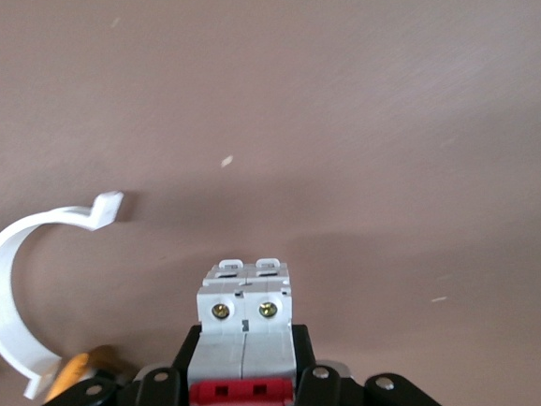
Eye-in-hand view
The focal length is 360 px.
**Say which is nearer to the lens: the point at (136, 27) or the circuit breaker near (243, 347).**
The closer one is the circuit breaker near (243, 347).

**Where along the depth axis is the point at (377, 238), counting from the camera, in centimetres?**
Somewhere near 22.1 cm.

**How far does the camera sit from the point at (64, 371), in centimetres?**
22.4 cm or so.

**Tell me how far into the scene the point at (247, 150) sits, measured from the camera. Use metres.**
Somewhere near 0.219 m.

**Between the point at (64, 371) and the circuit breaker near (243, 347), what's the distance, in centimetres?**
approx 16.1 cm

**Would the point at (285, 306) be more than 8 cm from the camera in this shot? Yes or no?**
Yes.

